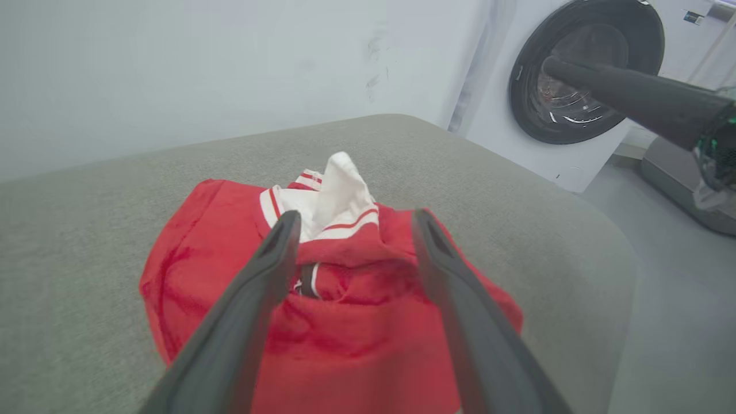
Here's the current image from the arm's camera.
**Question:** the depth at pixel 146,286? I need it in cm. Digits only.
**Answer:** 17.1

**Question:** Which is farther from the spot the photo was taken from, pixel 446,85 or pixel 276,277?
**Answer:** pixel 446,85

**Question:** What distance is there between pixel 276,277 and pixel 545,306? I need it in cm. Digits only.
**Answer:** 27.4

**Question:** Of pixel 456,205 and pixel 546,187, which sits deeper in the scene?
**Answer:** pixel 546,187

